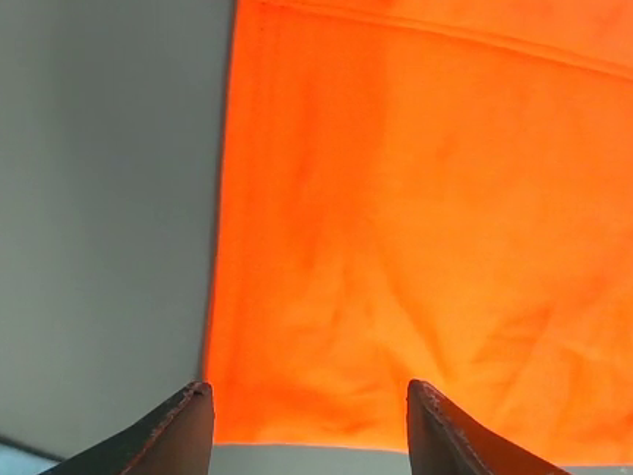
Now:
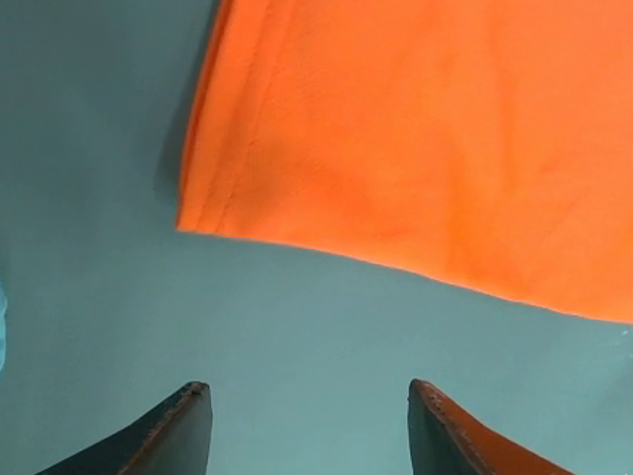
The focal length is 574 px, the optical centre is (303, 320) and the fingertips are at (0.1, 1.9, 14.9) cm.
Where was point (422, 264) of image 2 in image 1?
[390, 444]
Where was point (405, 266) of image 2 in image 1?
[377, 446]
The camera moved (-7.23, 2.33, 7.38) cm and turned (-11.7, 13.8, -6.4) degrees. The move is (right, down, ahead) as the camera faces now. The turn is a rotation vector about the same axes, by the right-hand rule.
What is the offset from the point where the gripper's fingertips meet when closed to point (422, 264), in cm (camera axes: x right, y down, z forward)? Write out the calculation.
Same point in image 1: (390, 444)
Lens distortion: small
With the camera's turn undone = (390, 444) rotated by (11.7, -13.8, 6.4) degrees = (243, 325)
Parallax in x = 243 - 422 = -179 px
Pixels from centre = 243 - 303 = -60 px
Depth = (focal length * move right - pixels from centre * move ahead) / parallax = (574 * (-7.23) - (-60) * 7.38) / (-179) = (-4150.02 - (-442.8)) / (-179) = -3707.22 / (-179) = 20.7 cm
Right of the camera = (x - centre x) * depth / focal length = (422 - 303) * 20.7 / 574 = 4.3 cm
Down from the camera = (y - centre y) * depth / focal length = (264 - 320) * 20.7 / 574 = -2.0 cm
Offset = (right, down, depth) - fingertips = (4.3, -2.0, 20.7) - (0.1, 1.9, 14.9) = (4.2, -3.9, 5.8) cm
Between the fingers? no
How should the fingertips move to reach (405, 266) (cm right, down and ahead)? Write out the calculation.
Same point in image 1: (377, 446)
Lens distortion: small
With the camera's turn undone = (377, 446) rotated by (11.7, -13.8, 6.4) degrees = (230, 326)
Parallax in x = 230 - 405 = -175 px
Pixels from centre = 230 - 303 = -73 px
Depth = (focal length * move right - pixels from centre * move ahead) / parallax = (574 * (-7.23) - (-73) * 7.38) / (-175) = (-4150.02 - (-538.74)) / (-175) = -3611.28 / (-175) = 20.6 cm
Right of the camera = (x - centre x) * depth / focal length = (405 - 303) * 20.6 / 574 = 3.7 cm
Down from the camera = (y - centre y) * depth / focal length = (266 - 320) * 20.6 / 574 = -1.9 cm
Offset = (right, down, depth) - fingertips = (3.7, -1.9, 20.6) - (0.1, 1.9, 14.9) = (3.6, -3.8, 5.7) cm
Between the fingers? no
